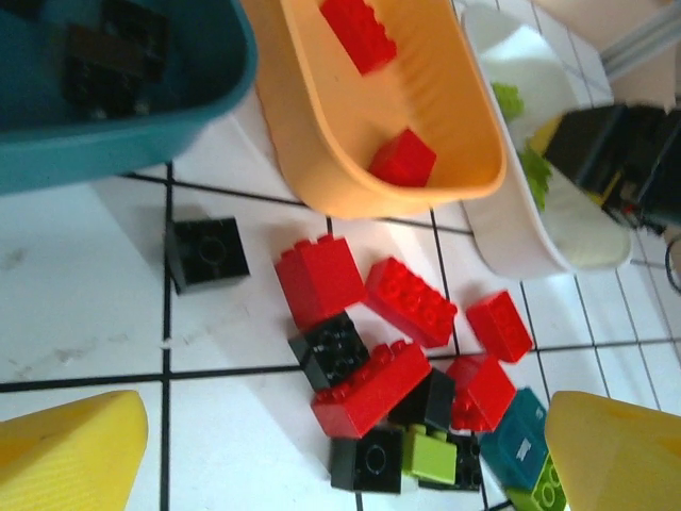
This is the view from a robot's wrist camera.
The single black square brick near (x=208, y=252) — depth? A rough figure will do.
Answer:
The photo places the single black square brick near (x=208, y=252) at a depth of 199 mm.
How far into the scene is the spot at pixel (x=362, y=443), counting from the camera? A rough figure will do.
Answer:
The spot at pixel (x=362, y=443) is at a depth of 212 mm.
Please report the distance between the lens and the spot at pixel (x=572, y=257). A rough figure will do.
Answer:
From where the picture was taken, the spot at pixel (x=572, y=257) is about 408 mm away.
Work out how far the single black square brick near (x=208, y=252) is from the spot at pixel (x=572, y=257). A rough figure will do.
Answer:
The real-world distance between the single black square brick near (x=208, y=252) and the spot at pixel (x=572, y=257) is approximately 357 mm.
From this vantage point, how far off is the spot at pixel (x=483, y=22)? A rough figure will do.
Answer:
The photo places the spot at pixel (x=483, y=22) at a depth of 373 mm.
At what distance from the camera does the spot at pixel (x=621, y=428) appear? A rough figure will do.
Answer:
The distance between the lens and the spot at pixel (x=621, y=428) is 72 mm.
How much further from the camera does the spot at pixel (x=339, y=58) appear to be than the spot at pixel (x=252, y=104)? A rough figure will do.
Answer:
From the camera, the spot at pixel (x=339, y=58) is more distant than the spot at pixel (x=252, y=104) by 57 mm.
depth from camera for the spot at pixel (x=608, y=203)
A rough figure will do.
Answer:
From the viewpoint of this photo, the spot at pixel (x=608, y=203) is 299 mm away.
